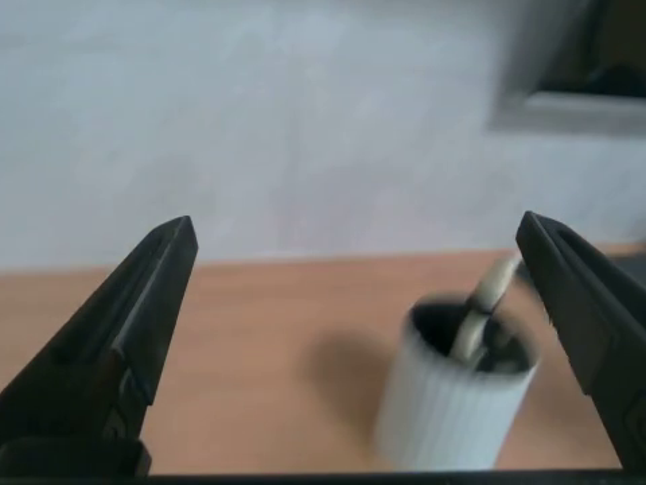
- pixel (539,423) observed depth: 61.5 centimeters.
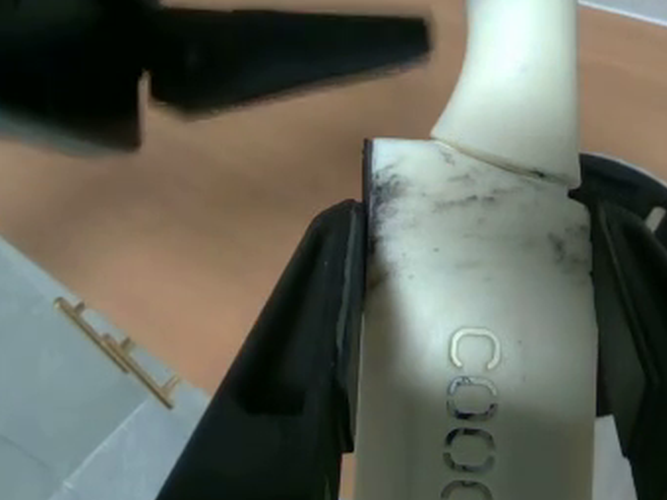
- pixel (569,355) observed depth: 11.2 centimeters.
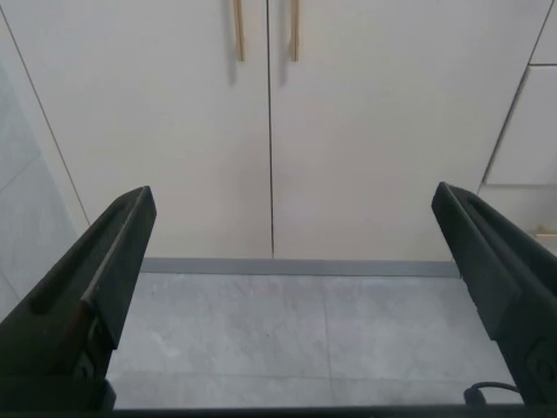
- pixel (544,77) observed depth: 61.6 centimeters.
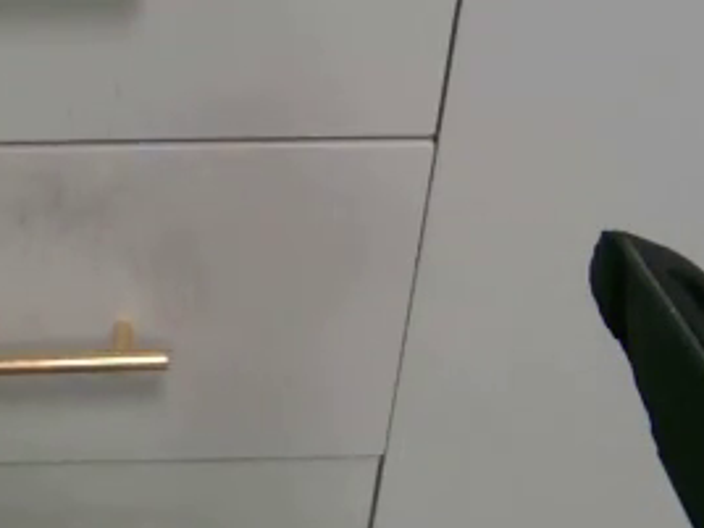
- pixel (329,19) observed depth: 38.3 centimeters.
